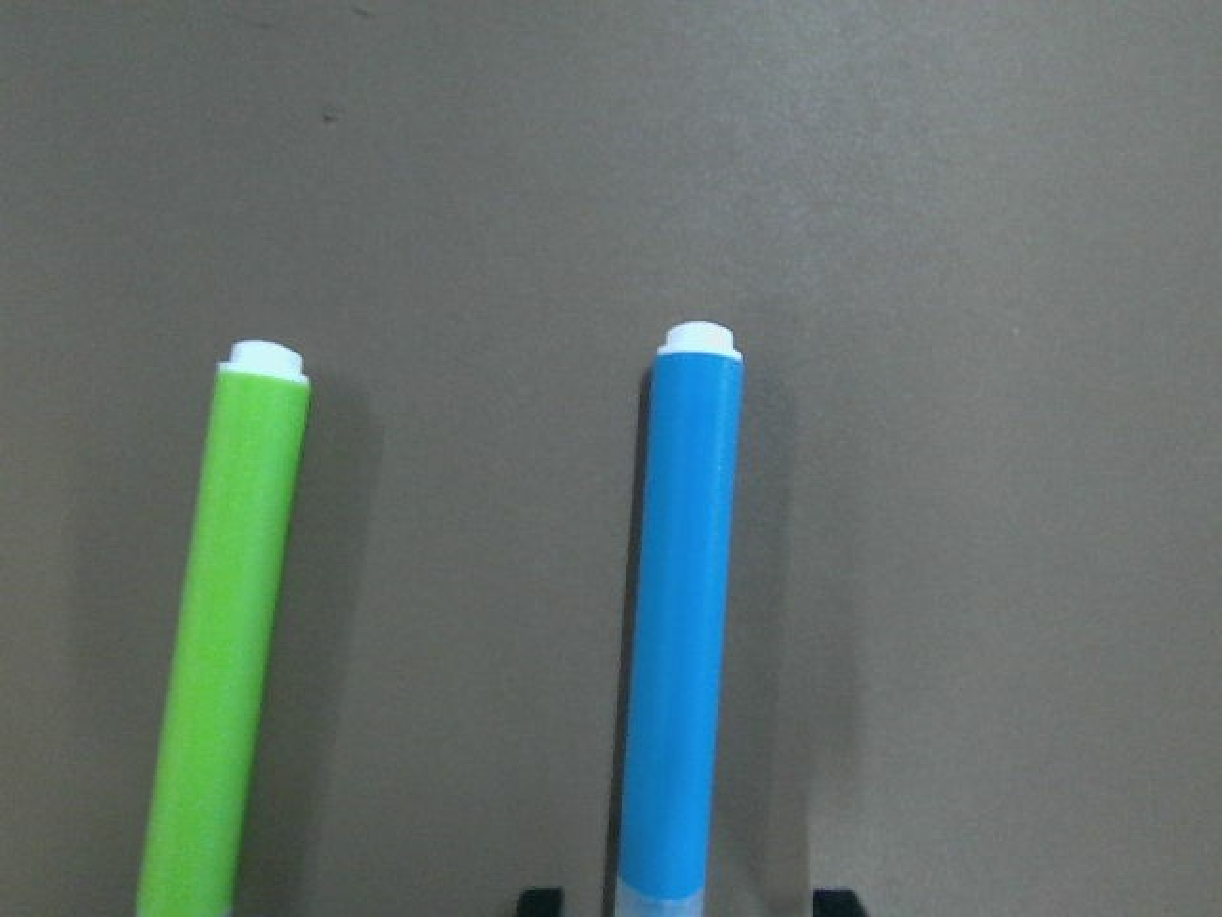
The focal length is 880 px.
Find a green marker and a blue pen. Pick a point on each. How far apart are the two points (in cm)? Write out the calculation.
Green marker: at (226, 629), depth: about 14.6 cm
Blue pen: at (678, 629), depth: about 15.0 cm
Gap in the image plane: about 7.6 cm
Depth gap = 15.0 - 14.6 = 0.4 cm
Total distance = sqrt(gap in the image plane^2 + depth gap^2) = sqrt(7.6^2 + 0.4^2) = 7.6 cm
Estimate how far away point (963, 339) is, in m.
0.167
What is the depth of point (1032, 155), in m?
0.169
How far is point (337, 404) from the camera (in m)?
0.162
